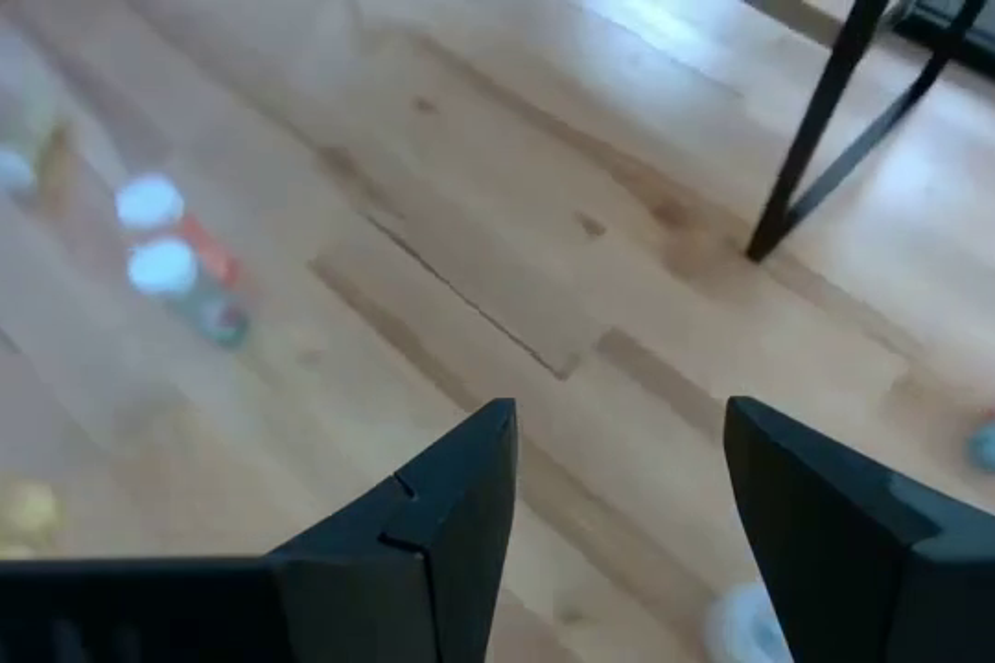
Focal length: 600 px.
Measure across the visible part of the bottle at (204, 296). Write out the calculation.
Physical size ≈ 6.5 cm
Edge pixels: (137, 249), (248, 326)
Size in pixels = √((248 − 137)² + (326 − 249)²) = 135 px
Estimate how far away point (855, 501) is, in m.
0.067
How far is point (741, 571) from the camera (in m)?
0.263
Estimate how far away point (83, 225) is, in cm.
34.4
